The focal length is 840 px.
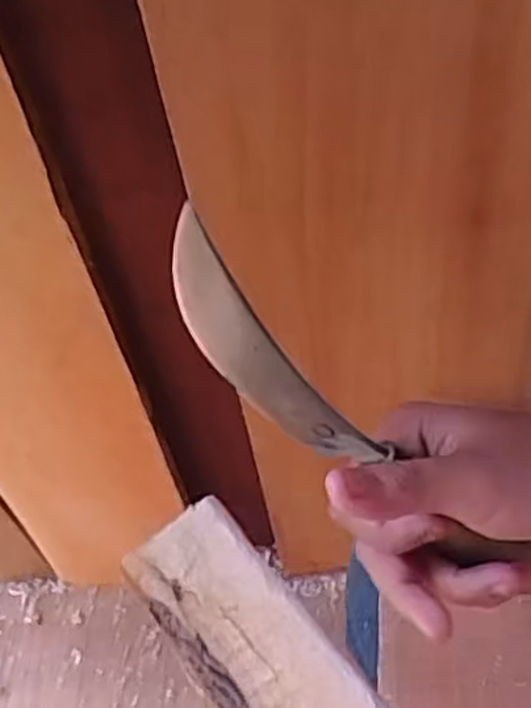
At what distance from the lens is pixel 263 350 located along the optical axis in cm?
26.0

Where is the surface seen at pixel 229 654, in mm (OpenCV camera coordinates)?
(-12, 104, 284)

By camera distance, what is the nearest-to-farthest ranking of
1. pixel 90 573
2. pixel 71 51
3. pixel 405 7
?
pixel 405 7, pixel 71 51, pixel 90 573

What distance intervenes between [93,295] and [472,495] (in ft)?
0.70

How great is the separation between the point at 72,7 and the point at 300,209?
0.11 meters

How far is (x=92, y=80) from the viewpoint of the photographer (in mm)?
340

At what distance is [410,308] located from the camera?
0.41 m

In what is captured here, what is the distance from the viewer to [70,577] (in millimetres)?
645

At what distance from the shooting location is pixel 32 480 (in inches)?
21.20

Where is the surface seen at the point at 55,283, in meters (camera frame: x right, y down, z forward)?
(-0.094, -0.031, 0.397)

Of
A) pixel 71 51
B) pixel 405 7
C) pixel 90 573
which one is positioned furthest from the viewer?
pixel 90 573

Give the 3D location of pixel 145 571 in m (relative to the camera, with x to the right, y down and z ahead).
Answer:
(-0.043, 0.080, 0.304)

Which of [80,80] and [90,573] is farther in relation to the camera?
[90,573]

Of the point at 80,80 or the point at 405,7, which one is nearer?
the point at 405,7

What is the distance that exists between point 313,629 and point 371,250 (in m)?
0.17

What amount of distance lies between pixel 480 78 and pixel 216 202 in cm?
11.8

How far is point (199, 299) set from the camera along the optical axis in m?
0.25

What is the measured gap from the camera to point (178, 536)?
30.8cm

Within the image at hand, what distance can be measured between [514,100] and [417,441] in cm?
13.2

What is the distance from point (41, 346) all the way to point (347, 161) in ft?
0.60

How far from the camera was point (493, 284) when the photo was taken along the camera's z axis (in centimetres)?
39.2

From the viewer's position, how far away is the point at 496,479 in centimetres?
27.2
